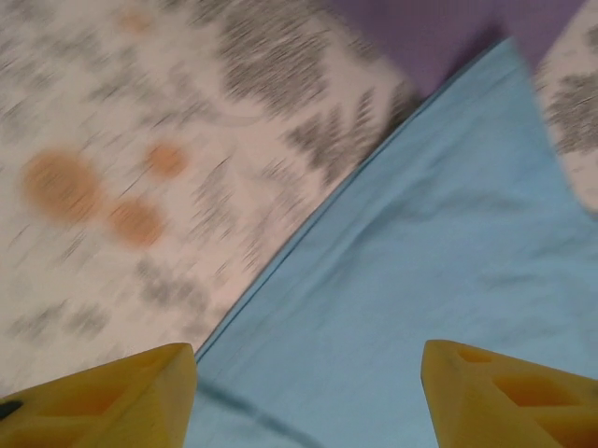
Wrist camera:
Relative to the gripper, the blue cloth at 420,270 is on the right.
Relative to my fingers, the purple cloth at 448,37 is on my right.
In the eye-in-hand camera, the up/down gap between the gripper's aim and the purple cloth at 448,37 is 7.7 centimetres up.
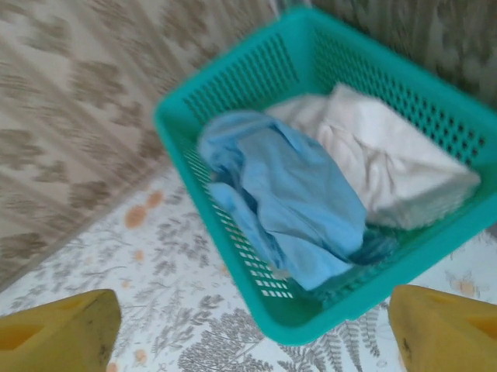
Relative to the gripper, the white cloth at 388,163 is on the right.
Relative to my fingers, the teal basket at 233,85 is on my left.
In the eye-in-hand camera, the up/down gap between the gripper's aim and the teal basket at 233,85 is 1.8 centimetres up.
